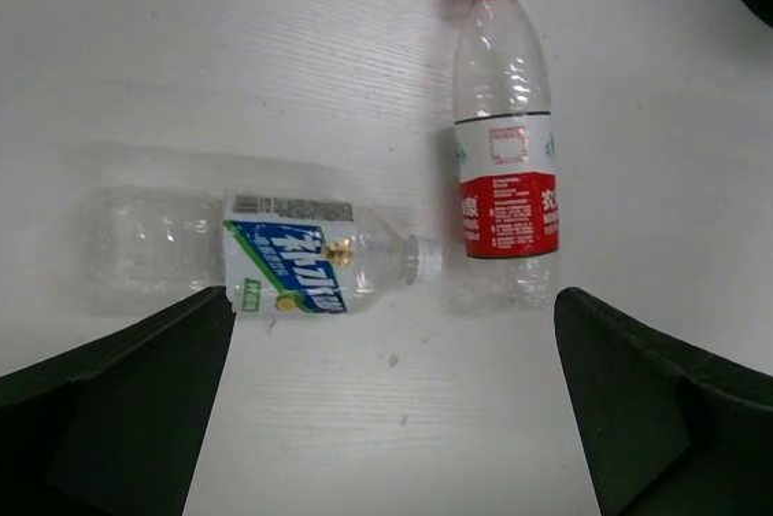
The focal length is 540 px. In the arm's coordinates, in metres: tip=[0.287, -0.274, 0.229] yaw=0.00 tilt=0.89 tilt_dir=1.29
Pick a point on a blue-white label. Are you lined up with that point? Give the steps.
Blue-white label: pixel (272, 255)
Where the gripper would land if lowered vertically: (314, 256)
Offset right in the picture ≈ -0.022 m
Offset up in the picture ≈ 0.001 m
Picture right, in the arm's axes = (cos(yaw), sin(yaw)) = (cos(0.00), sin(0.00)) = (1.000, 0.000)
Picture up, in the arm's axes = (-sin(yaw), cos(yaw)) = (0.000, 1.000)
Move = offset right × picture right + offset up × picture up = -0.022 × (1.000, 0.000) + 0.001 × (0.000, 1.000) = (-0.022, 0.001) m
Target = tip + move = (0.287, -0.274) + (-0.022, 0.001) = (0.265, -0.273) m
Distance to move = √((-0.022)² + 0.001²) = 0.022 m
Lined up (within 0.02 m)? 0.022 ≥ 0.02, so no
